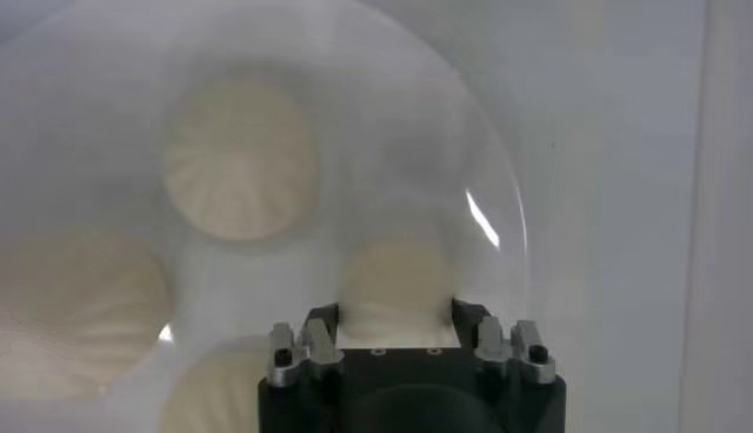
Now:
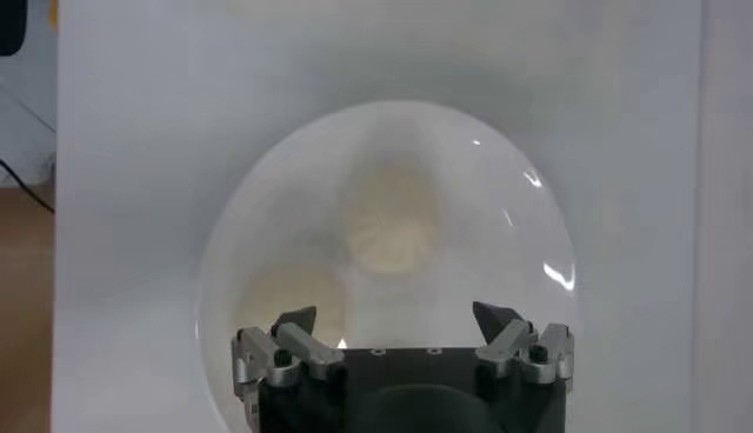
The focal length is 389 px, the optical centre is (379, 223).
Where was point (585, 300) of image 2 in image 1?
[532, 276]
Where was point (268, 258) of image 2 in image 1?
[33, 216]
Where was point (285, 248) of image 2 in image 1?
[63, 202]
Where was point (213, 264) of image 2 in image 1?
out of view
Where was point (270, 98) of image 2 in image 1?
out of view
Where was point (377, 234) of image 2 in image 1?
[219, 183]
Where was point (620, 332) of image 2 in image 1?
[579, 316]
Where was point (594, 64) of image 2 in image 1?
out of view
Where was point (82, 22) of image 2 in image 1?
out of view
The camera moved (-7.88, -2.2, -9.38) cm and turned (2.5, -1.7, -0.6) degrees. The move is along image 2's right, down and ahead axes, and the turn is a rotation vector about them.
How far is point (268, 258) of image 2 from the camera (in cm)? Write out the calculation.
Same point in image 1: (33, 216)
Lens distortion: small
With the camera's turn undone = (33, 216) rotated by (-2.5, 1.7, 0.6) degrees = (53, 229)
Parallax in x = 53 - 268 = -215 px
Pixels from centre = 53 - 379 = -326 px
Depth = (focal length * move right - pixels from centre * move ahead) / parallax = (389 * (-7.88) - (-326) * (-9.38)) / (-215) = (-3065.32 - 3057.88) / (-215) = -6123.2 / (-215) = 28.5 cm
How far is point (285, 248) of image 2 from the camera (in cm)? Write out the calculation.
Same point in image 1: (63, 202)
Lens distortion: small
With the camera's turn undone = (63, 202) rotated by (-2.5, 1.7, 0.6) degrees = (82, 216)
Parallax in x = 82 - 285 = -203 px
Pixels from centre = 82 - 379 = -297 px
Depth = (focal length * move right - pixels from centre * move ahead) / parallax = (389 * (-7.88) - (-297) * (-9.38)) / (-203) = (-3065.32 - 2785.86) / (-203) = -5851.18 / (-203) = 28.8 cm
